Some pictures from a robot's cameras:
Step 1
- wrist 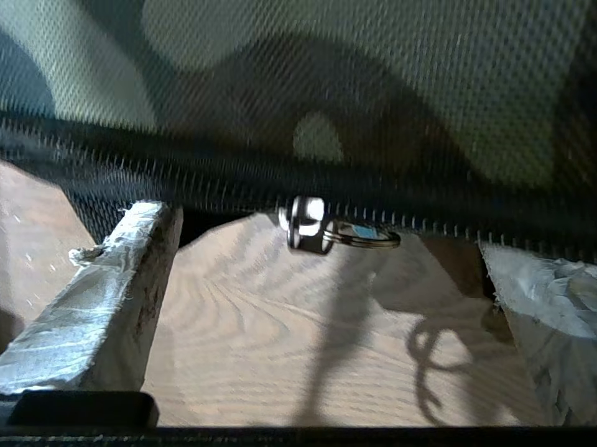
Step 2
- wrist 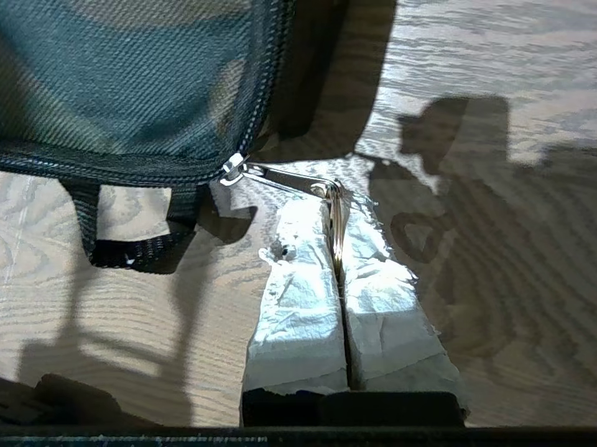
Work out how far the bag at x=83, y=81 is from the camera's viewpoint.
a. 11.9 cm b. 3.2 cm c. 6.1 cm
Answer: a.
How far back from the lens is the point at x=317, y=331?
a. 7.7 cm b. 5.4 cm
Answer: a.
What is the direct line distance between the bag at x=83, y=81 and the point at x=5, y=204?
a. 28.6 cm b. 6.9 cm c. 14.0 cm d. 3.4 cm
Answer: a.
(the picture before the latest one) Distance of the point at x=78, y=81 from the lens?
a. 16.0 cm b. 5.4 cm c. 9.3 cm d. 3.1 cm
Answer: c.
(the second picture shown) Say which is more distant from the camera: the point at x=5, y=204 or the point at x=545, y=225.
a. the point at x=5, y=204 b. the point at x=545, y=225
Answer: a.
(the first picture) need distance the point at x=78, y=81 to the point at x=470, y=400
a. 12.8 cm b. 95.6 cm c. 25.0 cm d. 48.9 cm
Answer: c.
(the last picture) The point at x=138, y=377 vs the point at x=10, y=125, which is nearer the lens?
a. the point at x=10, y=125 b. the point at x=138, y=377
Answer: a.
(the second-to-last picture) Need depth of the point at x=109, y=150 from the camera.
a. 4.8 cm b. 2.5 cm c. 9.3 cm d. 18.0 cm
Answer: c.
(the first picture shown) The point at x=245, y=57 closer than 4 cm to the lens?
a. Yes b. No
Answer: b.
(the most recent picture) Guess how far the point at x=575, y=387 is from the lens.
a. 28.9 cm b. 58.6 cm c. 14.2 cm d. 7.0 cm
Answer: a.
